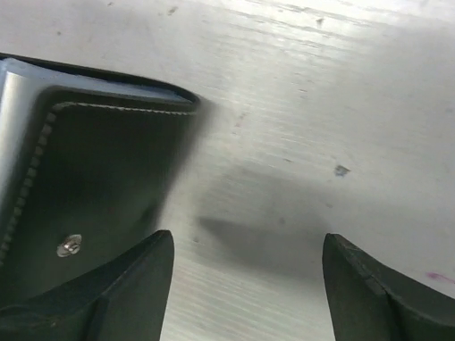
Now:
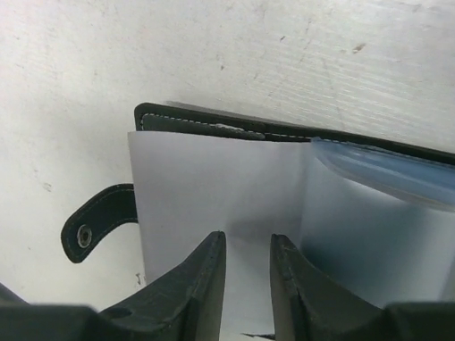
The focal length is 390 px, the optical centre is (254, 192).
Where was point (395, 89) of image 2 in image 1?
[203, 45]
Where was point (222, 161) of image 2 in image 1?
hidden
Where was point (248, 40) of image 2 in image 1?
[81, 7]
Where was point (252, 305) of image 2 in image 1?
hidden
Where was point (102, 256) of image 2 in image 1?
out of view
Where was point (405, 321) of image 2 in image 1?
on the gripper
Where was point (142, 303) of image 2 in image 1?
on the gripper
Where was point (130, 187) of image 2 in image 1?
out of view
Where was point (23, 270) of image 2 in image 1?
out of view
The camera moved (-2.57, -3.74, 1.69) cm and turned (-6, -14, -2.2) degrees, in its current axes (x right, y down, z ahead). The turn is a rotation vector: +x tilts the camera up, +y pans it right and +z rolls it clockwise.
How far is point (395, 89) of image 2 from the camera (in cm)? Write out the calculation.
Match in image 1: (203, 45)
Lens distortion: small
Without the rotation = (203, 45) rotated by (6, 14, 2.2) degrees = (305, -4)
Disparity in y = -4 - 89 = -93 px
Pixels from centre = -4 - 192 = -196 px
Depth = (focal length * move down - pixels from centre * move ahead) / disparity = (390 * (-3.74) - (-196) * 1.69) / (-93) = (-1458.6 - (-331.24)) / (-93) = -1127.36 / (-93) = 12.1 cm
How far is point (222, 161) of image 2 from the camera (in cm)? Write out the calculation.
Match in image 1: hidden, so can't triangulate
Depth by eye ~ 14.8 cm
